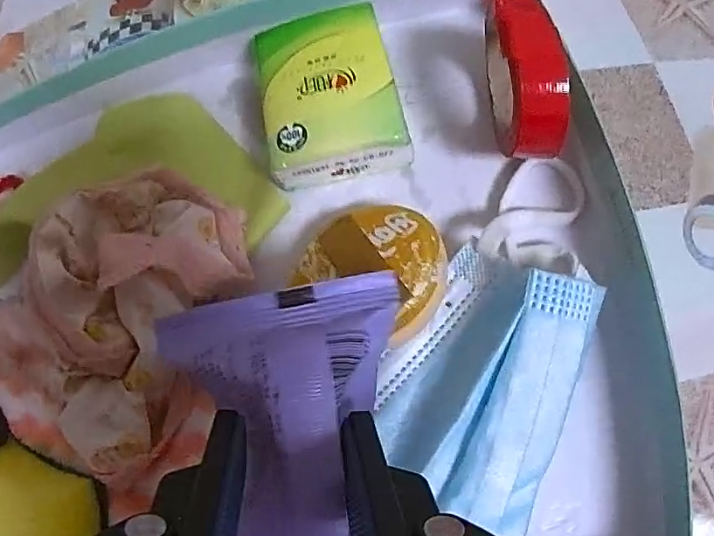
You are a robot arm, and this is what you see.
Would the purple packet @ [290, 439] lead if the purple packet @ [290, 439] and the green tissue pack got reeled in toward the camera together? yes
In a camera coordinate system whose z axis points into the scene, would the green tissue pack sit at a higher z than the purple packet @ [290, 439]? yes
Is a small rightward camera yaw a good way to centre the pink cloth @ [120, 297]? no
